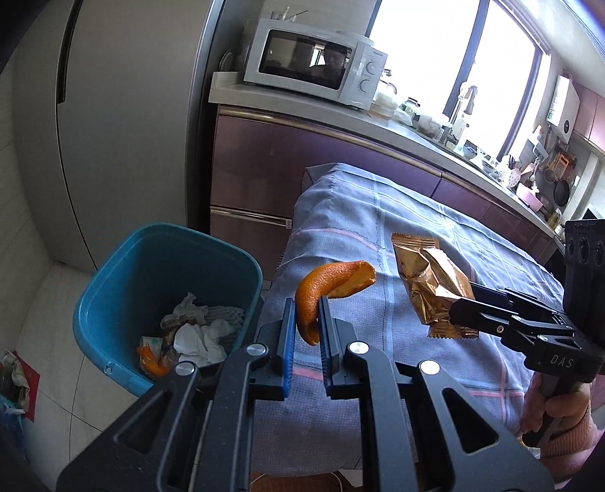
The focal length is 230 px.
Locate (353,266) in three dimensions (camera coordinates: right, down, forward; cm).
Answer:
(3.1, 1.4, 14.5)

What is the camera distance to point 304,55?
57.5cm

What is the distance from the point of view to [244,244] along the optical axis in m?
0.811

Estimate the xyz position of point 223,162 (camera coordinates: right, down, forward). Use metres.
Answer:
(-0.236, -0.235, 0.614)

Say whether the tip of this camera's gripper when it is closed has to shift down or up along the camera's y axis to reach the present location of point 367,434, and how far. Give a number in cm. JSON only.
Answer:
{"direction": "down", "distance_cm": 1.7}

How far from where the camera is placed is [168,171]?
1.682 ft

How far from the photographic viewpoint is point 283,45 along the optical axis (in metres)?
0.549

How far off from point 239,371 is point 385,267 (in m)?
0.209

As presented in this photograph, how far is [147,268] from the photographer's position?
0.900 feet

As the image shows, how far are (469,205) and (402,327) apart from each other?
2.714 feet

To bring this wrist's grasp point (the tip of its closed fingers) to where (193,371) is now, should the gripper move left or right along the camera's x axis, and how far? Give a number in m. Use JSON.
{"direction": "left", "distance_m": 0.038}

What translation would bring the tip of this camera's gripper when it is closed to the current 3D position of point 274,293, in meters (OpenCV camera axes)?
(-0.027, 0.009, 0.077)

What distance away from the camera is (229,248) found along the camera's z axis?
27.1cm

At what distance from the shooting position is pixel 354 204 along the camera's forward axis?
0.308 m

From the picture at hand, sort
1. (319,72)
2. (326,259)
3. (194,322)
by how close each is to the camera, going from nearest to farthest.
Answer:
1. (326,259)
2. (194,322)
3. (319,72)

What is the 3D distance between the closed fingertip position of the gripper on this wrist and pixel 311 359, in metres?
0.048

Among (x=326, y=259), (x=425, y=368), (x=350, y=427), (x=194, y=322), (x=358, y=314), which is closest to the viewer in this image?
(x=425, y=368)

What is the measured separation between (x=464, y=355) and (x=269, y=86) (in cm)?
87.8

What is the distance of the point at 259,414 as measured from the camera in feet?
0.377

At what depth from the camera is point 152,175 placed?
0.511 m

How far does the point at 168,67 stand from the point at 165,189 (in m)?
0.329

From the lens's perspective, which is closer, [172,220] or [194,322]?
[194,322]

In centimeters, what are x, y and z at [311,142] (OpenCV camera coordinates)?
(1.8, -27.8, 59.3)

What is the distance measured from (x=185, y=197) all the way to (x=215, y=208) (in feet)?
0.485

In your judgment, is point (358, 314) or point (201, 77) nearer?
point (358, 314)

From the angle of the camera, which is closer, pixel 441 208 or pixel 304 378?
pixel 304 378

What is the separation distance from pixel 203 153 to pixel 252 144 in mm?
153
